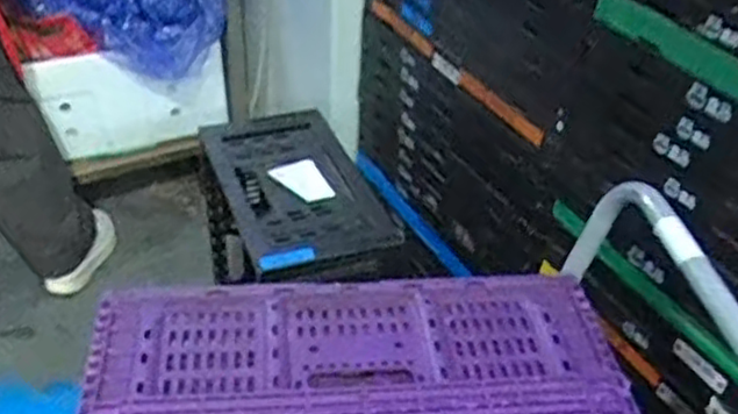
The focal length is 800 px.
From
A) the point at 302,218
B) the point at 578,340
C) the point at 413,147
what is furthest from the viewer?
the point at 413,147

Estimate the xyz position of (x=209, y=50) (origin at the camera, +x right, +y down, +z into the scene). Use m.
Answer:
(-0.341, -0.335, 1.730)

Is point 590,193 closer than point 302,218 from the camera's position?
Yes

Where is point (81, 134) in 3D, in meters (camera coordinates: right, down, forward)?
(-0.642, -0.162, 1.810)

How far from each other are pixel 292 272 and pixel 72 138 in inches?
36.41

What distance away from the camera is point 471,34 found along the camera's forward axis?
48.23 inches

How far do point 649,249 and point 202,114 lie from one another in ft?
4.10

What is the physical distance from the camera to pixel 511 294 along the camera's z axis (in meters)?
0.99

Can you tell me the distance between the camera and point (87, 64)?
5.721 ft

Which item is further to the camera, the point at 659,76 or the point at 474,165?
the point at 474,165

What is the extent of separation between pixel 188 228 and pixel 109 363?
3.855 ft

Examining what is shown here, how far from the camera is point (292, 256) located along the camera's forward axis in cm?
110.6

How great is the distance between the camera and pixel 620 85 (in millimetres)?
934

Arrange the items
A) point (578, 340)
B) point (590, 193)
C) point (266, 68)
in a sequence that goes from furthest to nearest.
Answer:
point (266, 68), point (590, 193), point (578, 340)

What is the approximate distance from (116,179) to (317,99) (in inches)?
23.16

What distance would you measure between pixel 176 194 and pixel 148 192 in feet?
0.22

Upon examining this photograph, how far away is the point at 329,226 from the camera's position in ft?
3.82

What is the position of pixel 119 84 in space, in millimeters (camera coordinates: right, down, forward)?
(-554, -272, 1794)

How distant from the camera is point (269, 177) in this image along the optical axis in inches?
49.47

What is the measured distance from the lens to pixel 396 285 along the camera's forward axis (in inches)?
39.58

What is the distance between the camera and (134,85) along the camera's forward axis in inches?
70.73

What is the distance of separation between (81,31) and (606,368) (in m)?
1.32

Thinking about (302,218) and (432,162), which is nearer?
(302,218)
